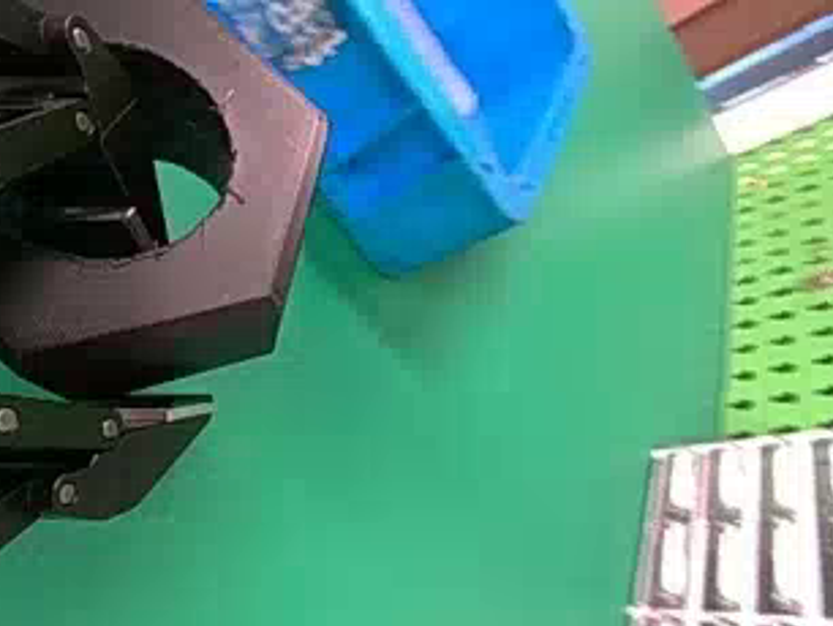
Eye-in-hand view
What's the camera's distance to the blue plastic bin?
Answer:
Close to 28.2 centimeters.
